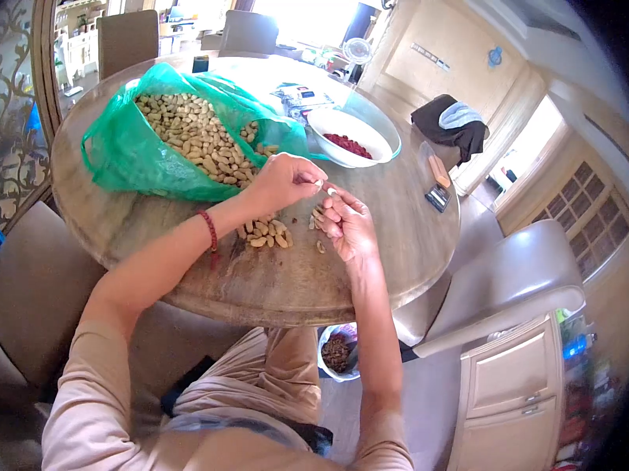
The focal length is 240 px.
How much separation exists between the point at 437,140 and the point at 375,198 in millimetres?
921

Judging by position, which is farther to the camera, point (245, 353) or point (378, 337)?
point (245, 353)

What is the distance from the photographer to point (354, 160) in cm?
47.8

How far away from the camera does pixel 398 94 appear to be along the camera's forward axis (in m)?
1.900

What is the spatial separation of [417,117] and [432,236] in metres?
1.117

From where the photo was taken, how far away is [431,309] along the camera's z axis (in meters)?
0.819

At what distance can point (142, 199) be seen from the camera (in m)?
0.325

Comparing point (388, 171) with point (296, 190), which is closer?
point (296, 190)

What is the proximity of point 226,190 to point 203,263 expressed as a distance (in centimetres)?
11.6

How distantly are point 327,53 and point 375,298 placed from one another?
3.019m

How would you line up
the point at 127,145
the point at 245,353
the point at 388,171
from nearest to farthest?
the point at 127,145 < the point at 245,353 < the point at 388,171

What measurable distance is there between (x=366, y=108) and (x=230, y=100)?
26.02 inches

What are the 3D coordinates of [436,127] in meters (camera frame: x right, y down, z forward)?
(0.717, -0.612, 1.161)

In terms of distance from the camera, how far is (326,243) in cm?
40.1

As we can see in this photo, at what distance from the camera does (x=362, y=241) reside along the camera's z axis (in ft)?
1.052

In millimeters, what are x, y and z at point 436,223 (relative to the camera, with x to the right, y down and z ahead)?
(324, -33, 581)

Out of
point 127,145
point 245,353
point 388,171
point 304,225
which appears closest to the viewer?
point 127,145

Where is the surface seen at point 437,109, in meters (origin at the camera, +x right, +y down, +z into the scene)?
(0.770, -0.758, 1.184)

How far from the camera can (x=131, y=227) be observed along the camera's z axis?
287mm

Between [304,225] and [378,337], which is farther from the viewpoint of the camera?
[304,225]

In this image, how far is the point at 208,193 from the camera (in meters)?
0.328

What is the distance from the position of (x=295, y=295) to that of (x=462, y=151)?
4.063 feet

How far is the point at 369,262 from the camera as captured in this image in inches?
12.62
